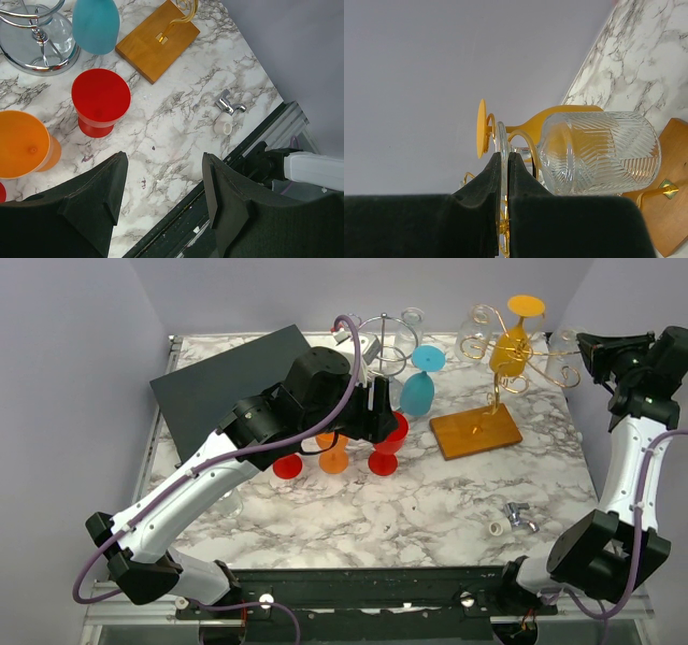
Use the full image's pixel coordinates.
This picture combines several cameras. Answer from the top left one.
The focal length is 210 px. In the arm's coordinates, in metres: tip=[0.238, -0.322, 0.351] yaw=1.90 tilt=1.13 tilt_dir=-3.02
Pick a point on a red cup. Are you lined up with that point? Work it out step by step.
Red cup: pixel (101, 99)
Spot straight below the gripper: (110, 170)
Error right in the picture ~ -0.037 m
Error up in the picture ~ 0.101 m
Picture right, in the arm's axes = (cos(yaw), sin(yaw)) = (cos(1.90), sin(1.90)) = (-0.323, 0.946)
Picture up, in the arm's axes = (-sin(yaw), cos(yaw)) = (-0.946, -0.323)
Move = error right * picture right + error up * picture up = -0.037 * (-0.323, 0.946) + 0.101 * (-0.946, -0.323) = (-0.084, -0.068) m
Goal = tip + move = (0.238, -0.322) + (-0.084, -0.068) = (0.154, -0.390) m
Length of the move = sqrt((-0.084)**2 + (-0.068)**2) = 0.108 m
Lined up (within 0.02 m)? 0.108 >= 0.02, so no
